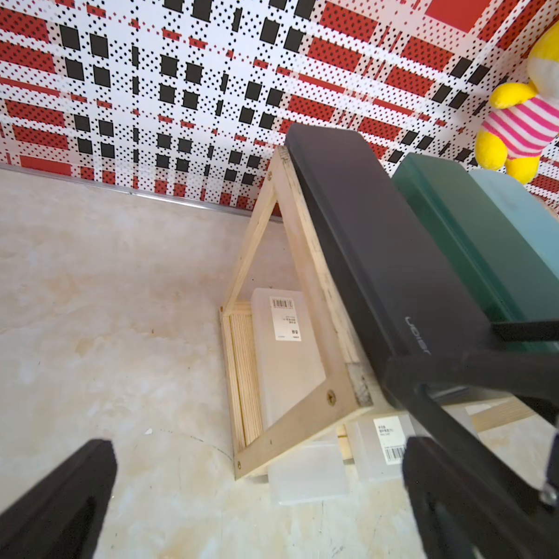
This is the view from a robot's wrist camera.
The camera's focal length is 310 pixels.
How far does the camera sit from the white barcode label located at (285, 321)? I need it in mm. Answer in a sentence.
The camera sees the white barcode label located at (285, 321) at a depth of 374mm.
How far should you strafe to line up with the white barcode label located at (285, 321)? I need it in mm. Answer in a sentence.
For the fingers to line up with the white barcode label located at (285, 321), the hand should shift 34mm to the right.
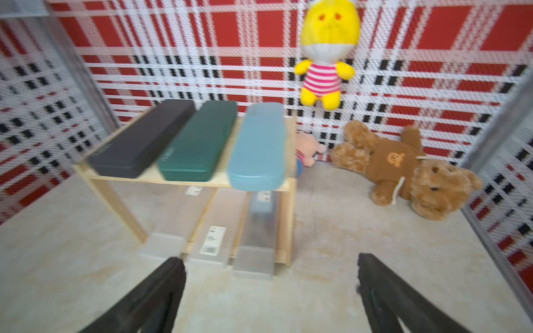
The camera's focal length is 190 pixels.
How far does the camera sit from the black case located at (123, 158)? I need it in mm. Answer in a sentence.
The camera sees the black case located at (123, 158) at a depth of 255mm.
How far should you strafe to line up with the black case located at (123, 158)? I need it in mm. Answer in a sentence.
For the fingers to line up with the black case located at (123, 158), the hand should shift 200mm to the left.
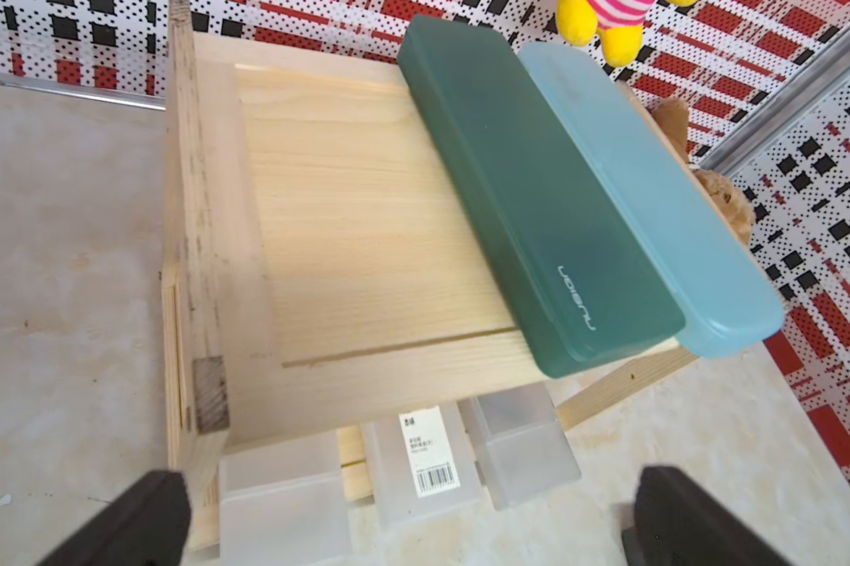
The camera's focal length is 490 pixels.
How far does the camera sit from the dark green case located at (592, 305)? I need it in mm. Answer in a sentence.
The camera sees the dark green case located at (592, 305) at a depth of 200mm.
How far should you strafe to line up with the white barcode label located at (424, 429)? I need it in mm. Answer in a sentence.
For the fingers to line up with the white barcode label located at (424, 429), the hand should shift 11mm to the right.
